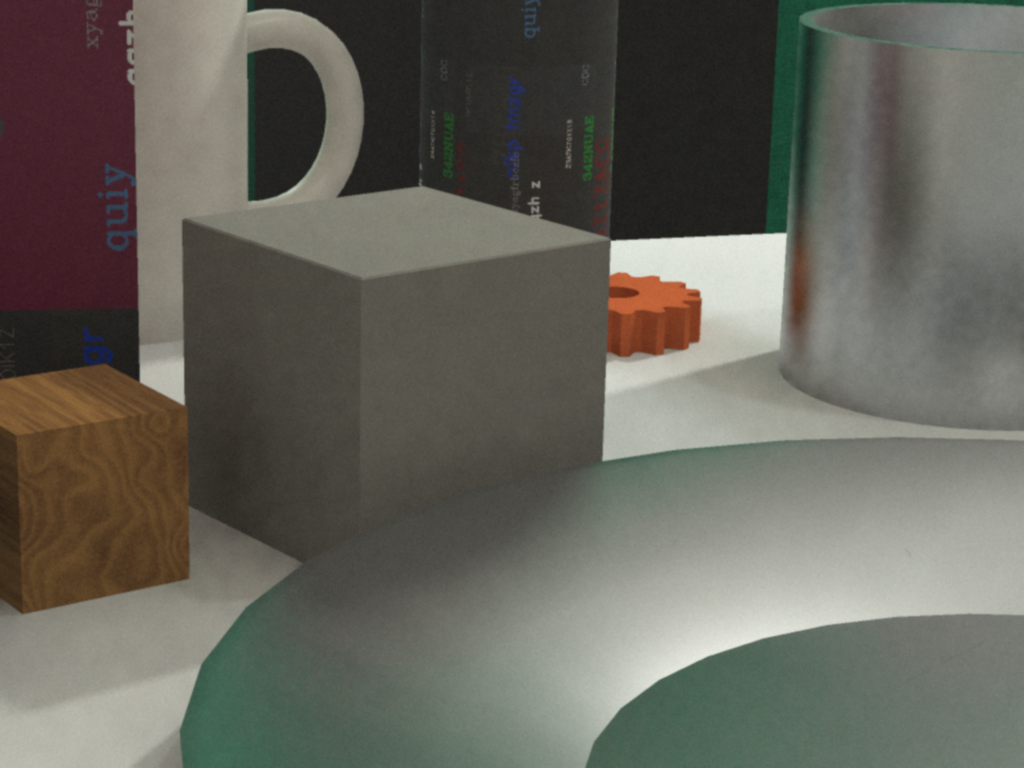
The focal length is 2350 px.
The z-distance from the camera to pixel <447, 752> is 13.2 inches.
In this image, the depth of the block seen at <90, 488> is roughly 16.1 inches.
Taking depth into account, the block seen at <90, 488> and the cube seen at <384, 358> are 2.2 inches apart.
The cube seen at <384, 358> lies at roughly 16.2 inches from the camera.
